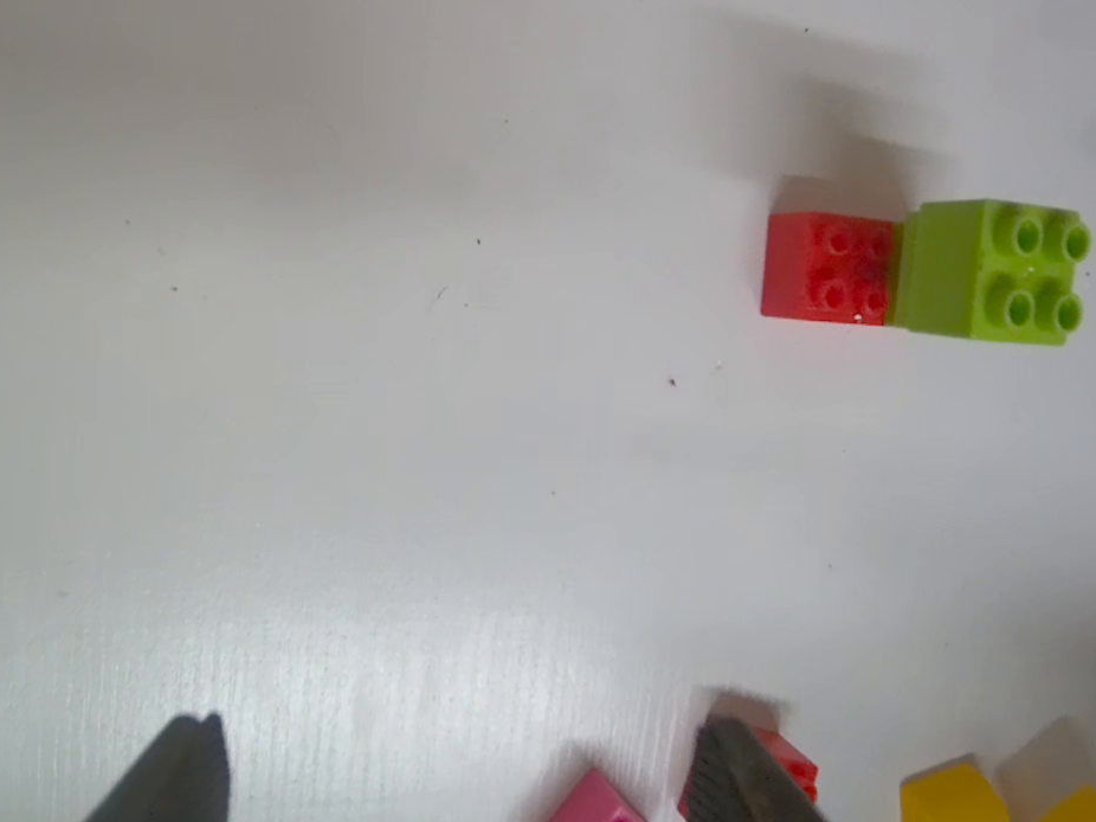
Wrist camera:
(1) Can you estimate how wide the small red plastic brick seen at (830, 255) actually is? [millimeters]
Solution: The small red plastic brick seen at (830, 255) measures 39 millimeters across.
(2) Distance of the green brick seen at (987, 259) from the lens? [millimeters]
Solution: Looking through the camera, the green brick seen at (987, 259) is about 223 millimeters away.
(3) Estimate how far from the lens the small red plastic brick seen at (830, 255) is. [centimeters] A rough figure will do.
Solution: Relative to the camera, the small red plastic brick seen at (830, 255) sits at a depth of 24 centimeters.
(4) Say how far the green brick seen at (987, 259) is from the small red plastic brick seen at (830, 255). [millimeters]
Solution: Straight-line distance, the green brick seen at (987, 259) to the small red plastic brick seen at (830, 255): 40 millimeters.
